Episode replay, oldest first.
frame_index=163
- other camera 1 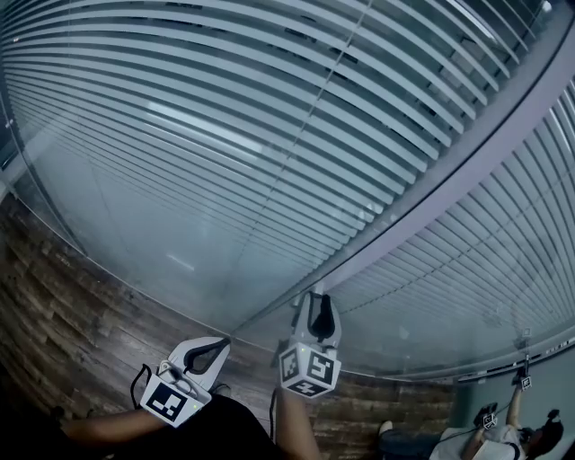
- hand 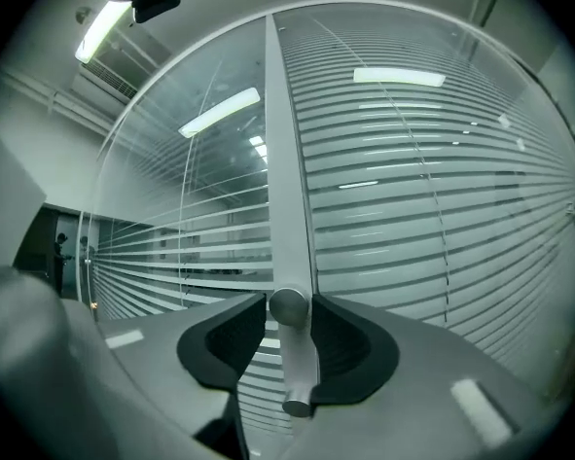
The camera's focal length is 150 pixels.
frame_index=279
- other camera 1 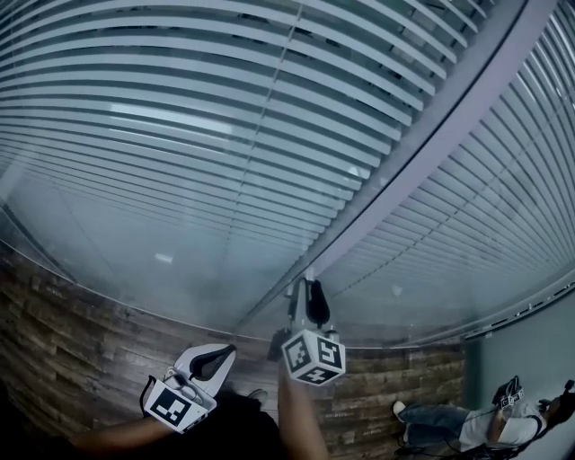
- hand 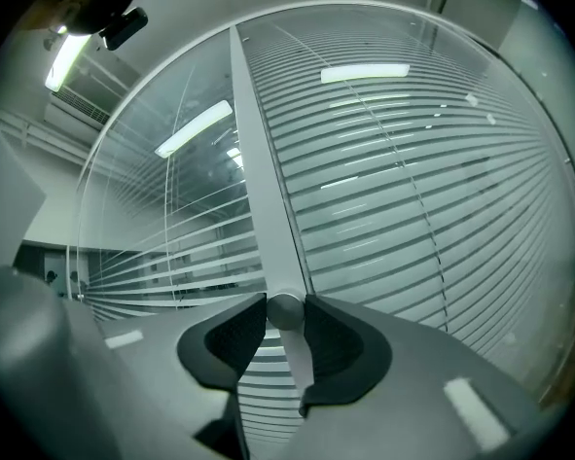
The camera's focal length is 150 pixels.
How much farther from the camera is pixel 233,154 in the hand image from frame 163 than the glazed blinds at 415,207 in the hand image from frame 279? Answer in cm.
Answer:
7.2
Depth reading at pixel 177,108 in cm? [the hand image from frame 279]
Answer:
25.4
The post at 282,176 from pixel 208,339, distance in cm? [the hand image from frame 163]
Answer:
12.7
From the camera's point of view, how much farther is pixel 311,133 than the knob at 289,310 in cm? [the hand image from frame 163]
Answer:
5.4
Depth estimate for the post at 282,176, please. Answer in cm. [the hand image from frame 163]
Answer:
12.9
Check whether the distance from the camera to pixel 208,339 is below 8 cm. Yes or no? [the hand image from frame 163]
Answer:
Yes.
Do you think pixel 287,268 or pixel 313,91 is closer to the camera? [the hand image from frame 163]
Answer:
pixel 287,268
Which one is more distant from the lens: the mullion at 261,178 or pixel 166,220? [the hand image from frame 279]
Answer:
pixel 166,220
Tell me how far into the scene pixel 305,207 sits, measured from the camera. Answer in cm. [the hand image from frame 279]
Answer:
15.0
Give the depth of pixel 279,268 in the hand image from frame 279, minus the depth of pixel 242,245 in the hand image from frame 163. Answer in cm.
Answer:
-5.0
